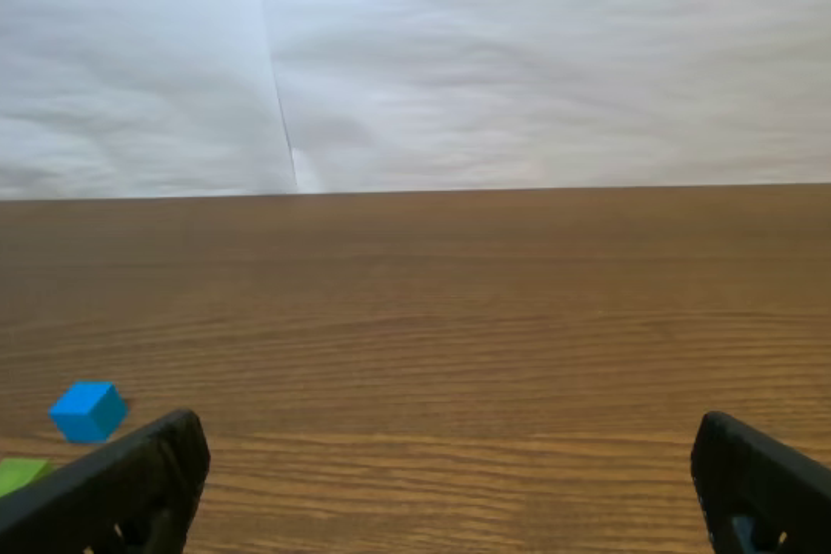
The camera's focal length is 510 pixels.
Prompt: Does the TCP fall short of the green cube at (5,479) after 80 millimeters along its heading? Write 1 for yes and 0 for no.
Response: 1

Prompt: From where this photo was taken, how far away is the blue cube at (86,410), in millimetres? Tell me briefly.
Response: 307 millimeters or so.

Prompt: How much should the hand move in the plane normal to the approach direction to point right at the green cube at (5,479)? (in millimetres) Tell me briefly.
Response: Move 234 millimeters left and 141 millimeters down.

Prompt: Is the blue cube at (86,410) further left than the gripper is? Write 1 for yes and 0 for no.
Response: 1

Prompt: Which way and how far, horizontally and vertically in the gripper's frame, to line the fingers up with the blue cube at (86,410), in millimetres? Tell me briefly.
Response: You'd move 225 millimeters left and 141 millimeters down.

